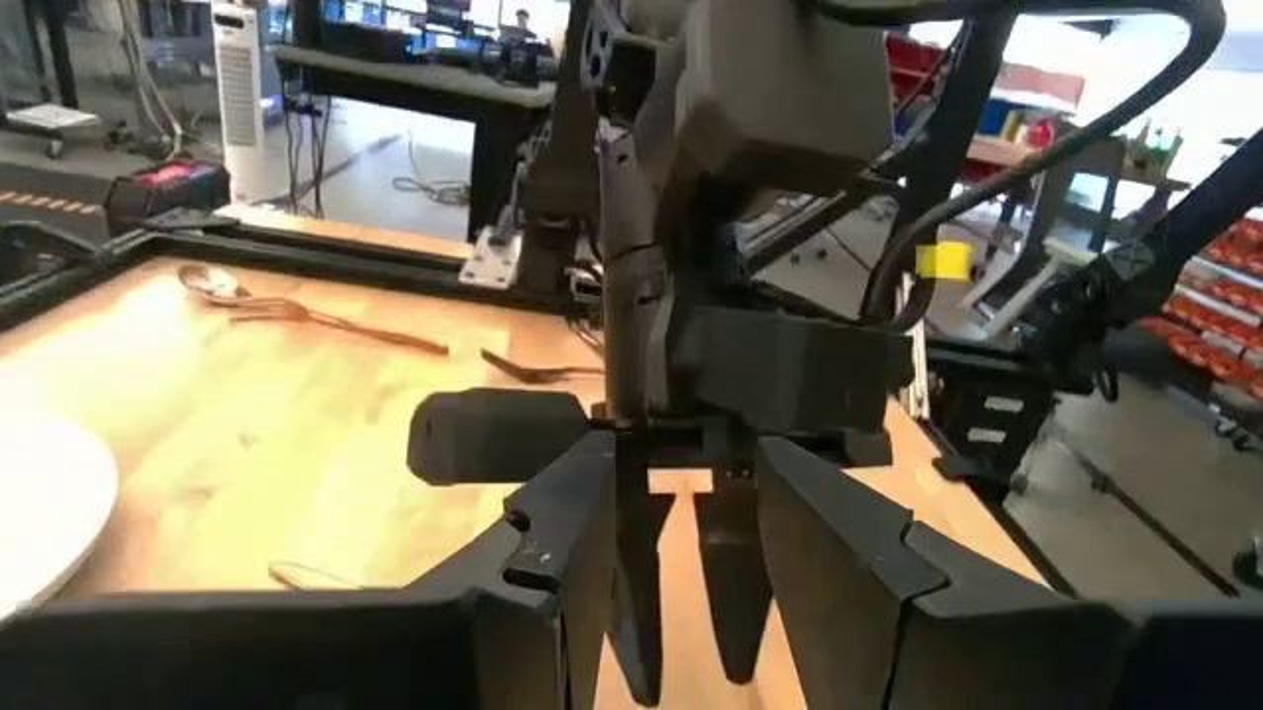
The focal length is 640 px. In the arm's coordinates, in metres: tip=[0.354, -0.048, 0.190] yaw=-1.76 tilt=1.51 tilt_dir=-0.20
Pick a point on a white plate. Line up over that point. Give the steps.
White plate: at (60, 474)
Where the gripper would land: below the picture
Error right in the picture ≈ -0.277 m
Error up in the picture ≈ 0.175 m
Picture right, in the arm's axes = (cos(yaw), sin(yaw)) = (cos(-1.76), sin(-1.76)) = (-0.188, -0.982)
Picture up, in the arm's axes = (-sin(yaw), cos(yaw)) = (0.982, -0.188)
Move = error right × picture right + error up × picture up = -0.277 × (-0.188, -0.982) + 0.175 × (0.982, -0.188) = (0.224, 0.239) m
New position = tip + move = (0.354, -0.048) + (0.224, 0.239) = (0.578, 0.191) m
Distance to move = √(0.224² + 0.239²) = 0.328 m
Lined up already (within 0.02 m)? 0.328 ≥ 0.02, so no
